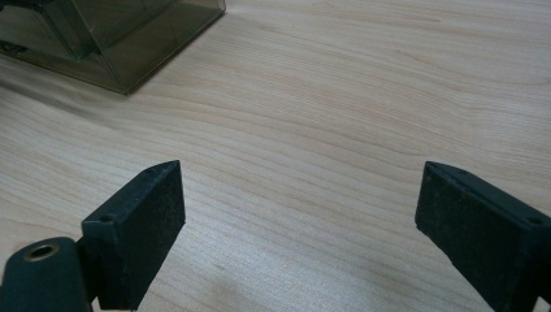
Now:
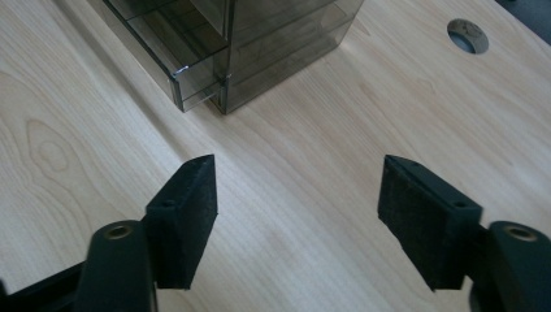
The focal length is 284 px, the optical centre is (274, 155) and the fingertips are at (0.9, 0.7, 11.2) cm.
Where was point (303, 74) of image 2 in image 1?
[200, 41]
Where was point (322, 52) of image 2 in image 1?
[211, 20]
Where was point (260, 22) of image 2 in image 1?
out of view
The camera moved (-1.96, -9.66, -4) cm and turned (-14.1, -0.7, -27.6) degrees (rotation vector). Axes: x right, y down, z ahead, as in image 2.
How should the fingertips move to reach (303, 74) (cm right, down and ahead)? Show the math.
Same point in image 1: (200, 41)
Lens distortion: small
With the camera's turn undone = (200, 41) rotated by (14.1, 0.7, 27.6) degrees = (281, -74)
Parallax in y = -74 − 74 = -148 px
Pixels from centre = -74 − 155 = -229 px
Depth = (focal length × move down − pixels from centre × move ahead) ÷ parallax = (284 × (-9.66) − (-229) × (-4)) ÷ (-148) = (-2743.44 − 916) ÷ (-148) = -3659.44 ÷ (-148) = 24.7 cm
Right of the camera = (x − centre x) × depth ÷ focal length = (303 − 274) × 24.7 ÷ 284 = 2.5 cm
Down from the camera = (y − centre y) × depth ÷ focal length = (74 − 155) × 24.7 ÷ 284 = -7.0 cm
From the fingertips = (right, down, depth) − fingertips = (2.5, -7.0, 24.7) − (0.9, 0.7, 11.2) = (1.6, -7.7, 13.5) cm
Between the fingers? no
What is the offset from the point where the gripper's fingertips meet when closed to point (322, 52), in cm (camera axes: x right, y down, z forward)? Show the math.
Same point in image 1: (211, 20)
Lens distortion: small
With the camera's turn undone = (211, 20) rotated by (14.1, 0.7, 27.6) degrees = (304, -93)
Parallax in y = -93 − 52 = -145 px
Pixels from centre = -93 − 155 = -248 px
Depth = (focal length × move down − pixels from centre × move ahead) ÷ parallax = (284 × (-9.66) − (-248) × (-4)) ÷ (-145) = (-2743.44 − 992) ÷ (-145) = -3735.44 ÷ (-145) = 25.8 cm
Right of the camera = (x − centre x) × depth ÷ focal length = (322 − 274) × 25.8 ÷ 284 = 4.4 cm
Down from the camera = (y − centre y) × depth ÷ focal length = (52 − 155) × 25.8 ÷ 284 = -9.4 cm
From the fingertips = (right, down, depth) − fingertips = (4.4, -9.4, 25.8) − (0.9, 0.7, 11.2) = (3.5, -10.1, 14.6) cm
Between the fingers? no
